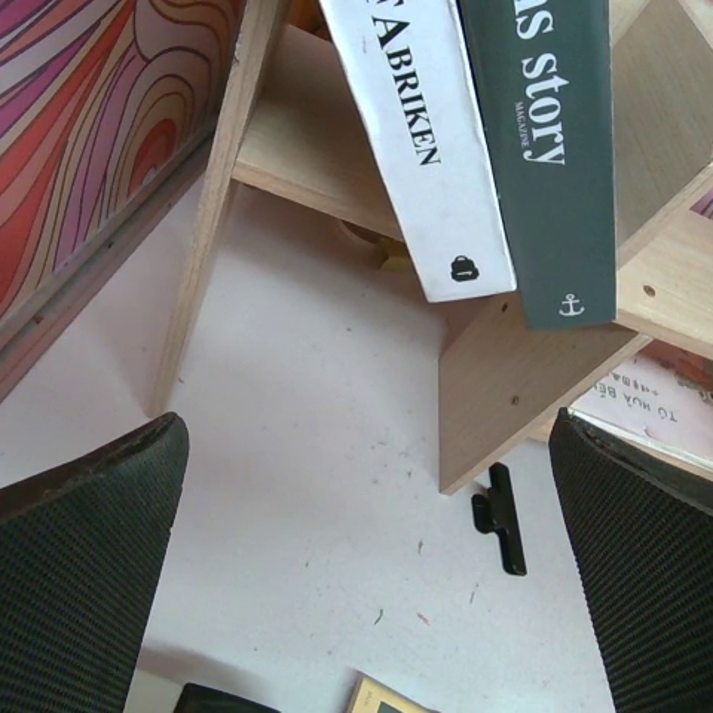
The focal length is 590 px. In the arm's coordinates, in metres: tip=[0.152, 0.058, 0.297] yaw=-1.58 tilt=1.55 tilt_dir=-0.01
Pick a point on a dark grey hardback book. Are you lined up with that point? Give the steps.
Dark grey hardback book: pixel (541, 58)
Where the gripper would land if lowered vertically: (183, 654)
Gap right in the image ≈ 0.026 m
Gap up in the image ≈ 0.094 m
Image right, in the arm's axes = (cos(yaw), sin(yaw)) = (cos(-1.58), sin(-1.58)) = (-0.009, -1.000)
Image up, in the arm's axes = (-sin(yaw), cos(yaw)) = (1.000, -0.009)
Move = gap right * image right + gap up * image up = 0.026 * (-0.009, -1.000) + 0.094 * (1.000, -0.009) = (0.094, -0.027) m
Target = tip + move = (0.152, 0.058) + (0.094, -0.027) = (0.246, 0.031) m
Distance to move = sqrt(0.094^2 + (-0.027)^2) = 0.098 m
Lined up (within 0.02 m)? 0.098 >= 0.02, so no
